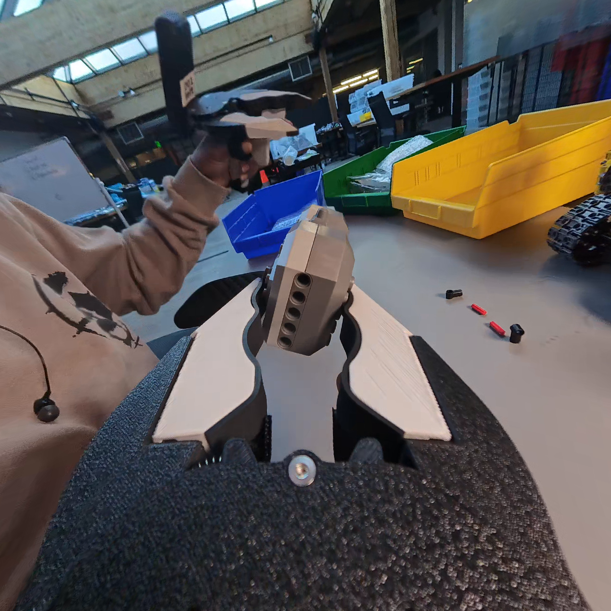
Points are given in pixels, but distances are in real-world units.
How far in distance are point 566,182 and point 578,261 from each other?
0.563ft

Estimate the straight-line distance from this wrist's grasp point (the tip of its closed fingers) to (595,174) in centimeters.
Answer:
48.7

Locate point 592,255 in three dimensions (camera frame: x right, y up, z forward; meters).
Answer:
(0.288, 0.051, 0.257)

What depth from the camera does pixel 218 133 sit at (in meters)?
0.325

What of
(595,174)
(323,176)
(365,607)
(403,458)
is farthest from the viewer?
(323,176)

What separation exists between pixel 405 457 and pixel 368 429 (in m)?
0.011

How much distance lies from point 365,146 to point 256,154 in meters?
4.677

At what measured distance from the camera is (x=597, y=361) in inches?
7.33

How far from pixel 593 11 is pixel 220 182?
5.315 meters

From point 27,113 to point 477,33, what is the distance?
8078 millimetres

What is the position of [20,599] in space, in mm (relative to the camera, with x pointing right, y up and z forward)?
(-170, -175, 153)

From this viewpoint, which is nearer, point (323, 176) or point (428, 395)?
point (428, 395)

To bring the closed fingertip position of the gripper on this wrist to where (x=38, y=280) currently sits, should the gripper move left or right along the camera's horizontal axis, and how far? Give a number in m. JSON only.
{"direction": "left", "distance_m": 0.253}

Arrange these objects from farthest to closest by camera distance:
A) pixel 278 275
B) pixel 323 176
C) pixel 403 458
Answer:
1. pixel 323 176
2. pixel 278 275
3. pixel 403 458

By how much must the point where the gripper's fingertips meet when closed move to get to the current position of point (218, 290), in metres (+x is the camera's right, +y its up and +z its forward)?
(-0.153, 0.012, 0.300)

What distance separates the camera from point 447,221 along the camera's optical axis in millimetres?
386

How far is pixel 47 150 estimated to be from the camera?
2.286 meters

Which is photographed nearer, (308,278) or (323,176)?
(308,278)

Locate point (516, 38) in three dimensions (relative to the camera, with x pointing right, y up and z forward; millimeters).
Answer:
(3087, 3901, 3743)

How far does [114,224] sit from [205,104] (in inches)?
129.73

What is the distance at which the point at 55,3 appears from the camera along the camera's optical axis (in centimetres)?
360.2

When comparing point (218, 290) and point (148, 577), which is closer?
point (148, 577)

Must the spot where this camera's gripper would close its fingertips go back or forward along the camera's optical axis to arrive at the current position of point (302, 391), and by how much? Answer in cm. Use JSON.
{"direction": "forward", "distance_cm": 9.2}

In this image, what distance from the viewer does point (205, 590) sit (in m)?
0.038

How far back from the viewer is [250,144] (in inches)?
13.41

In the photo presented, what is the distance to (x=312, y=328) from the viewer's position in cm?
11.3

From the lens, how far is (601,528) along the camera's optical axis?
0.123m
